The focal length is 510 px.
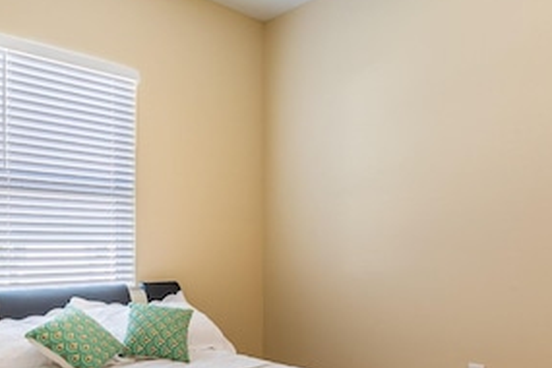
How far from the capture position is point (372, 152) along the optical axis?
10.7 feet

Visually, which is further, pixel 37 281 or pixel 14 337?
pixel 37 281

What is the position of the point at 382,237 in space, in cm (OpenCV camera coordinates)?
(63, 34, 313)

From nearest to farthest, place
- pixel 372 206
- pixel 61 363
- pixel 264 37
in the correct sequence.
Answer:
1. pixel 61 363
2. pixel 372 206
3. pixel 264 37

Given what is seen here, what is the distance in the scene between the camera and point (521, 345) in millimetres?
2570

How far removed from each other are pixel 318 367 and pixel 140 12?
2.53 m

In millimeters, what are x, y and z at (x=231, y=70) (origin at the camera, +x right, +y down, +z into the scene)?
(-335, -769, 3753)

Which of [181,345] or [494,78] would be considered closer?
[181,345]

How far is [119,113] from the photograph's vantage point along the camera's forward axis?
3.07 meters

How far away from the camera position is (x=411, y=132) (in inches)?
121

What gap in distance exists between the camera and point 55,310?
241 cm

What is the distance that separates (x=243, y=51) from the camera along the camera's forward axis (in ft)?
12.7

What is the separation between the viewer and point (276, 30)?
156 inches

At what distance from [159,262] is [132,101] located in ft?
3.26

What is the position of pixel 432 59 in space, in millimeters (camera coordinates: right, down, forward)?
(842, -656, 3050)

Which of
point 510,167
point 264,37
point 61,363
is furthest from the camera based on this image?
point 264,37

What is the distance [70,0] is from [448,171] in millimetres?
2279

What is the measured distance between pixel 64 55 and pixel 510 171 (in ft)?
7.93

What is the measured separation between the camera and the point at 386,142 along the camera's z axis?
126 inches

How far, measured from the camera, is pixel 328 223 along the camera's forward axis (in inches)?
135

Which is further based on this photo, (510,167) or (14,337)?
(510,167)

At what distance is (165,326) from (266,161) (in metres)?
1.85

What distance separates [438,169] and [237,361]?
1.55m
